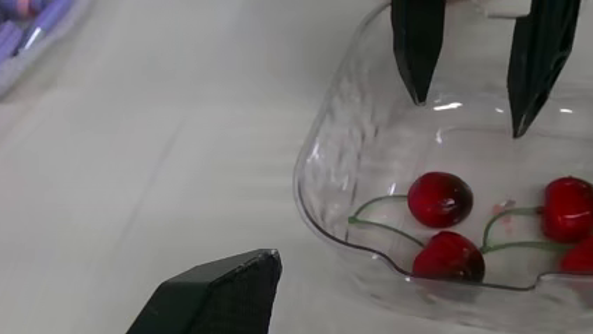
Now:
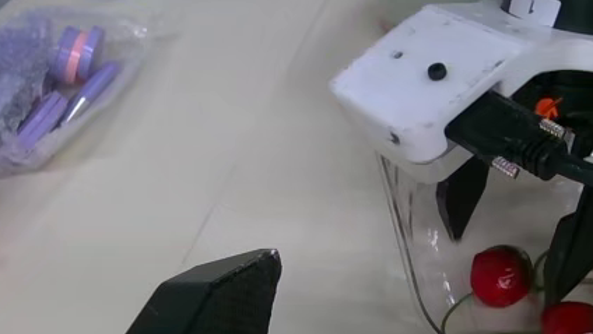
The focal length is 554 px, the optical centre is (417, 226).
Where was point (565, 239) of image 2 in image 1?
moved
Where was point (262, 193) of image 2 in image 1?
[222, 120]
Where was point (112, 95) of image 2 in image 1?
[68, 27]
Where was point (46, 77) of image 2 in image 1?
out of view
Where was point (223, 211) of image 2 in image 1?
[185, 138]
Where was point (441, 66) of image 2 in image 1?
moved
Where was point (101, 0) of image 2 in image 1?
out of view
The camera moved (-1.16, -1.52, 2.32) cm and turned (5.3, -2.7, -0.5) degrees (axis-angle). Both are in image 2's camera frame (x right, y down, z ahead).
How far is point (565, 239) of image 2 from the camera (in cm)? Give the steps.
In image 1: it moved, so can't triangulate
Depth ≈ 22.7 cm
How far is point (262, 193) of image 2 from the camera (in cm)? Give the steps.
In image 1: (222, 120)
Lens distortion: small
Corrected for the turn = (222, 120) rotated by (-5.3, 2.7, 0.5) degrees = (254, 172)
Disparity in y = 172 - 193 = -21 px
Pixels from centre = 172 - 226 = -54 px
Depth = (focal length × move down - pixels from centre × move ahead) / disparity = (554 × (-1.52) - (-54) × 2.32) / (-21) = (-842.08 - (-125.28)) / (-21) = -716.8 / (-21) = 34.1 cm
